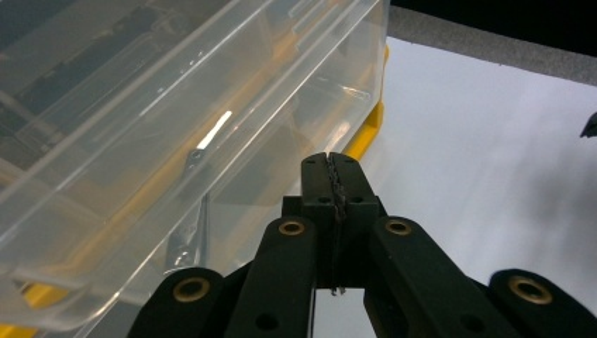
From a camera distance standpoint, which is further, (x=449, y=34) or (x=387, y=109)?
(x=449, y=34)

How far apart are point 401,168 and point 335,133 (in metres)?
0.126

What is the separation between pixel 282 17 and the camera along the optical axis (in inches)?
6.61

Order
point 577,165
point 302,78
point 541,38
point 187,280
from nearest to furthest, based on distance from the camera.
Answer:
point 187,280, point 302,78, point 577,165, point 541,38

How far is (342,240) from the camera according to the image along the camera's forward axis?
8.2 cm

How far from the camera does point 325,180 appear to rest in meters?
0.095

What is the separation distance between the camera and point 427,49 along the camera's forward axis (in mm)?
454

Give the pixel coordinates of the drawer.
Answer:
(175, 127)

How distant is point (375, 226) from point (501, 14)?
149.1 cm

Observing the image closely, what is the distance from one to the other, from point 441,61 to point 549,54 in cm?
115.6

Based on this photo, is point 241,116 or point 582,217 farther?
point 582,217

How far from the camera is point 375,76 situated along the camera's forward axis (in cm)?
29.2

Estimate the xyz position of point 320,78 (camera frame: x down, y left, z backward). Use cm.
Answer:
(-7.1, -1.7, -23.8)

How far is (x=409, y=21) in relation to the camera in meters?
1.412

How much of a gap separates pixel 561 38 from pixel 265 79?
1.494 meters

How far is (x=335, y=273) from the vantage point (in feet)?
0.276

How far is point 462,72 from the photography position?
16.56 inches

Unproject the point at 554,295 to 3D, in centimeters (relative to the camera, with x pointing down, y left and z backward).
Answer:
(2.3, -4.7, -5.6)
